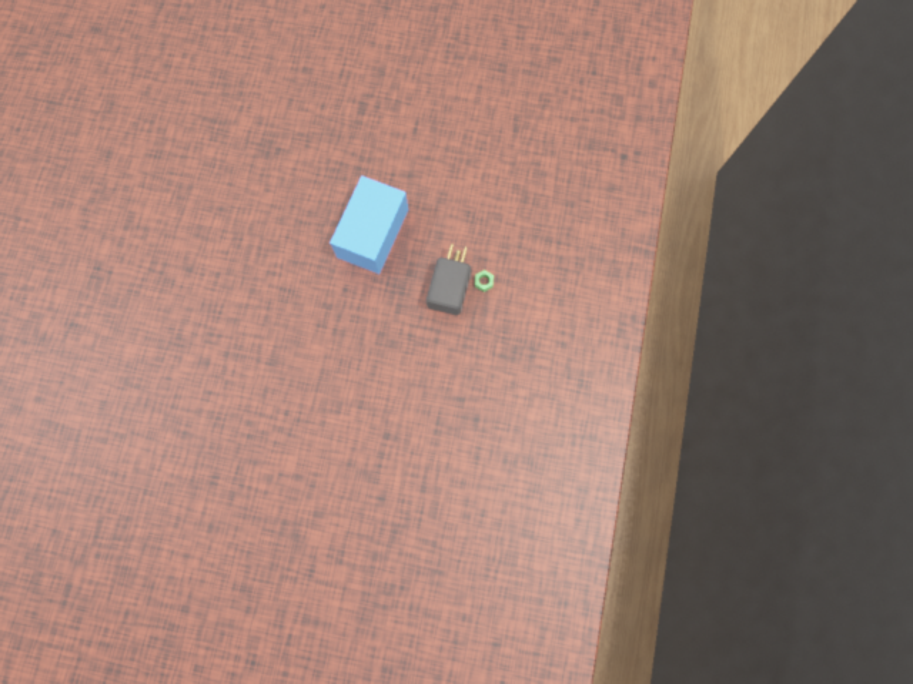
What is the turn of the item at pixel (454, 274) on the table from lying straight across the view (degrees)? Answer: 76
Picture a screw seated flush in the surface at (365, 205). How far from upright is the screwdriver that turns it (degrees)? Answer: 0
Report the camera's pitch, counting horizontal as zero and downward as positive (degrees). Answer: 77
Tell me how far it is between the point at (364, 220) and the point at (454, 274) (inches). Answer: 4
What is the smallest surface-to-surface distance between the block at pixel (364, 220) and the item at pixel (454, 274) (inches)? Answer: 2
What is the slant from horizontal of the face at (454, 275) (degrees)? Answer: 0
